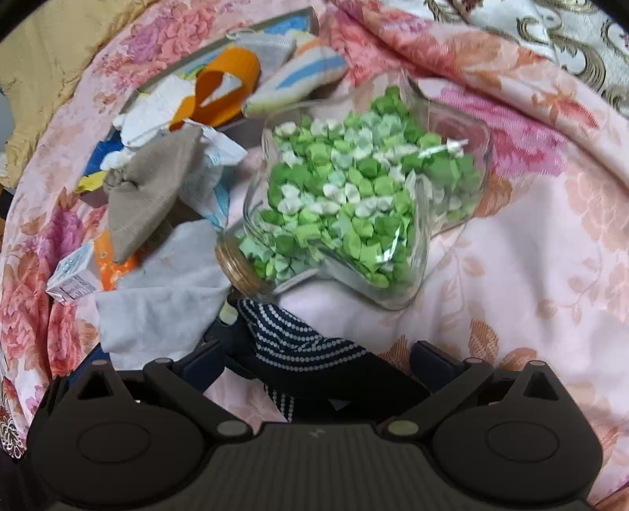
Question: how far is the spot at (241,449) from the star-shaped jar near (366,204) in real life
[inches]
Answer: 4.9 in

Question: Check whether the distance from the camera to the star-shaped jar near (366,204) is below 8 in.
Answer: yes

Question: Find the real distance, not the image one, between the navy striped sock near (299,346) and the spot at (447,210). [inches]
Answer: 4.6 in

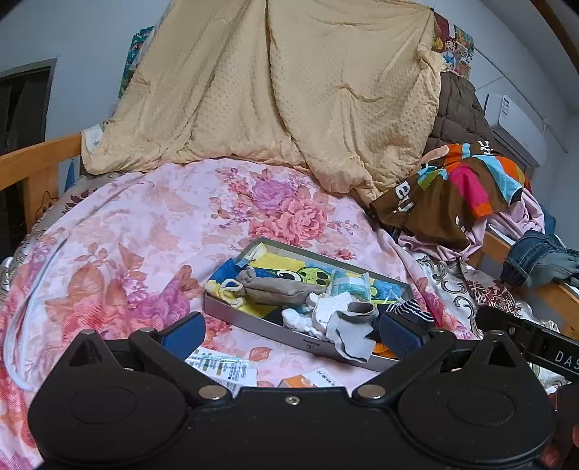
Question: how far is the pouch near (278,289) from the spot at (485,384) in real life
[inches]
Answer: 13.2 in

Question: Check whether the distance from the camera to the spot at (414,240) is below 15 in.
Answer: no

Question: Find the real distance, not the image one, between the tray near (253,323) and the spot at (414,240). [inches]
Answer: 21.2 in

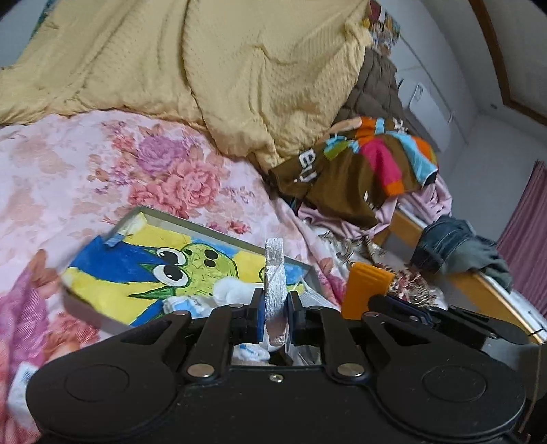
Question: how far is the spot at (246,328) from the yellow quilt near (205,68) in real life
[inches]
Answer: 33.5 in

Question: Check whether the distance from the camera to the floral pink bedspread near (103,171) is below 10 in.
Answer: no

Question: Find the real distance, not the image one, between the floral pink bedspread near (103,171) and the wooden bed rail near (479,287). [inches]
Answer: 34.2 in

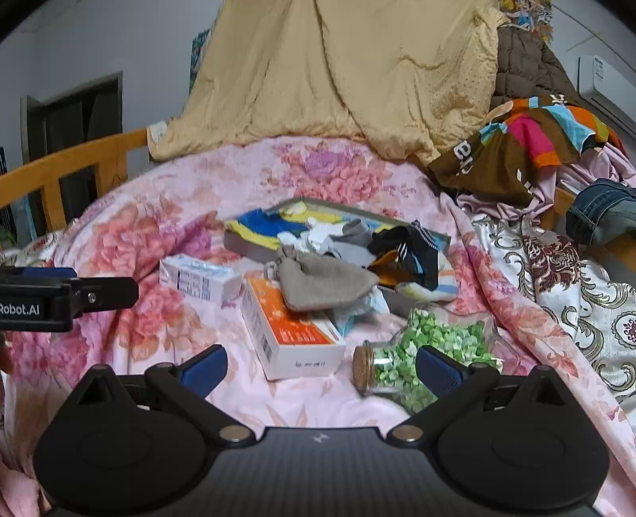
Question: how far is the crumpled black striped sock near (413,255) from the grey drawstring pouch near (324,284) in real life
[inches]
Answer: 4.7 in

Question: Check whether the distance from the camera to the folded blue-and-yellow cartoon cloth near (258,229) is below 10 in.
Answer: no

Question: Find the real distance, not the image one, between the spot at (474,286) and the folded blue-and-yellow cartoon cloth near (258,229). [inches]
Answer: 16.2 in

